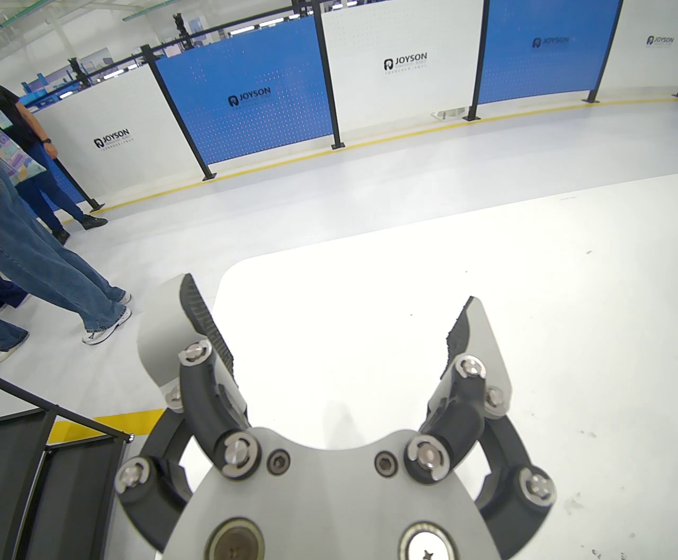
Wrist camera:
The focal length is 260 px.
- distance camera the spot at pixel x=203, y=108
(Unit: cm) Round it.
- Around 229 cm.
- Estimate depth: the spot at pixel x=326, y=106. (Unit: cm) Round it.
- I'd estimate 243 cm.
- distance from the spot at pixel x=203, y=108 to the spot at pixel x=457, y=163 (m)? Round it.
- Best guess: 2.34 m.
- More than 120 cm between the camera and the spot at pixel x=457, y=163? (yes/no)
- yes
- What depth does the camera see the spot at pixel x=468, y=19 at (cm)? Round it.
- The camera is 206 cm from the spot at pixel x=468, y=19.
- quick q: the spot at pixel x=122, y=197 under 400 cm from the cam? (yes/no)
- yes
